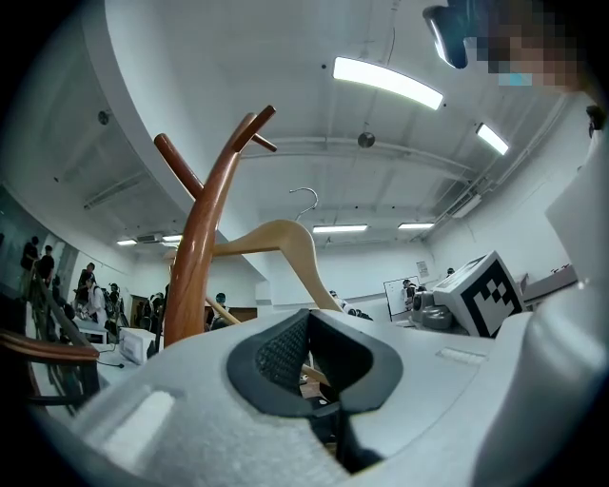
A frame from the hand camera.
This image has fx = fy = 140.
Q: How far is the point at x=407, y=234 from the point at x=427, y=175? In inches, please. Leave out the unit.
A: 85.4
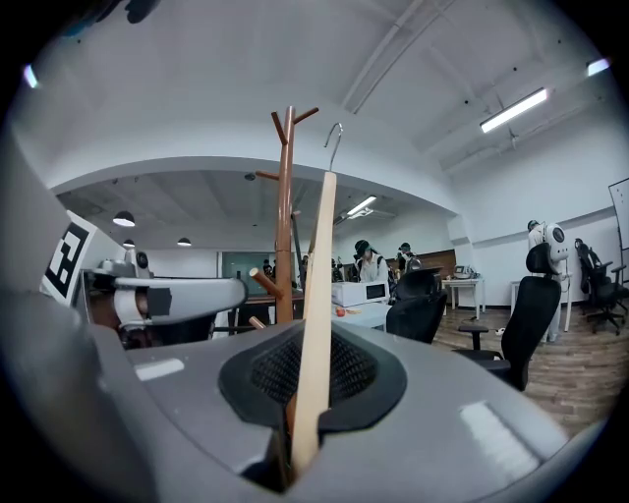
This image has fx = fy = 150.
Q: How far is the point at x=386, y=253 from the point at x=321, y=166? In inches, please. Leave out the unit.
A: 170.0
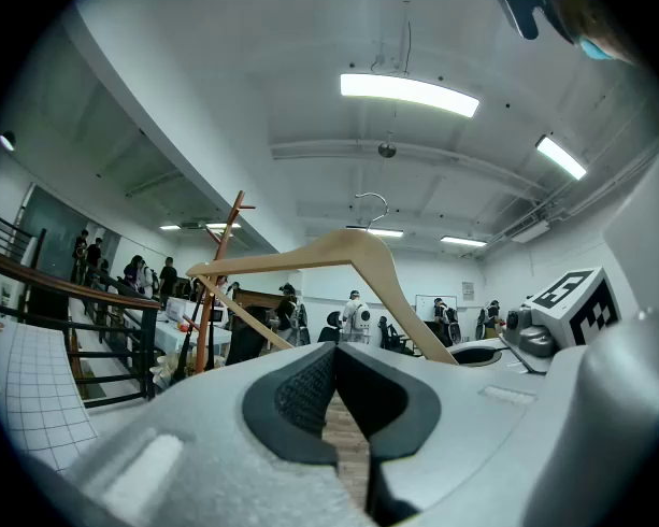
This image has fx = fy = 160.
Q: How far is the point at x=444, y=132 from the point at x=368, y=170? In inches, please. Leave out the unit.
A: 51.6
